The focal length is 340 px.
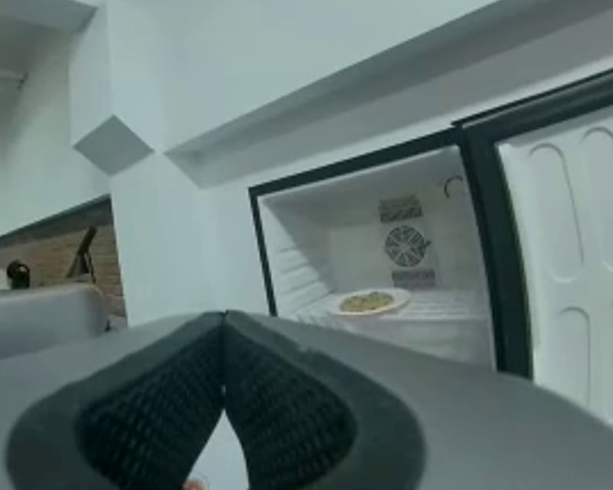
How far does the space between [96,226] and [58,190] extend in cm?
39.3

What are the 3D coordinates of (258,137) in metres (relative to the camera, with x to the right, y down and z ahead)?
(-0.147, -0.338, 1.053)

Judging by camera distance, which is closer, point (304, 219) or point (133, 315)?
point (304, 219)

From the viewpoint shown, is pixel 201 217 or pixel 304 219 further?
pixel 201 217

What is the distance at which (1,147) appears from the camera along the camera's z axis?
260.7cm

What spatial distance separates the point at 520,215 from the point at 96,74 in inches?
51.01

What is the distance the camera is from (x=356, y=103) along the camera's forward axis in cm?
87.1

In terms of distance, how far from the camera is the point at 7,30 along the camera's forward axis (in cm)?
167.6

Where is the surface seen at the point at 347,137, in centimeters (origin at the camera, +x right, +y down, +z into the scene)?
(11.7, -28.1, 90.4)

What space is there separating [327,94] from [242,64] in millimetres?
253

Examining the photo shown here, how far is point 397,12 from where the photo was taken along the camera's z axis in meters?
0.63

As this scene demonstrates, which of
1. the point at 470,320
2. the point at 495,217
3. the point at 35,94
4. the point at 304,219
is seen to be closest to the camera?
the point at 495,217

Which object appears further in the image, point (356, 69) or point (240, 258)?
point (240, 258)

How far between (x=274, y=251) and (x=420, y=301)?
0.903 feet

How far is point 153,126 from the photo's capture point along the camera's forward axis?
3.500 ft

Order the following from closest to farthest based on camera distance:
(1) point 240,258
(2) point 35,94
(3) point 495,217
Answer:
(3) point 495,217 < (1) point 240,258 < (2) point 35,94

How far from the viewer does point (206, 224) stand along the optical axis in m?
1.24

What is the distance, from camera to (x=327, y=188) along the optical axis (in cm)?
59.3

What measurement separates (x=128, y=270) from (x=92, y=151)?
50.8 centimetres

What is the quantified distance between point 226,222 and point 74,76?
2.979 feet

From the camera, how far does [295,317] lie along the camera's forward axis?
2.257ft

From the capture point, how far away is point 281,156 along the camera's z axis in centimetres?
102.1

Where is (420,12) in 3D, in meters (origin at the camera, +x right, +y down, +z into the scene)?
(0.258, -0.456, 0.605)
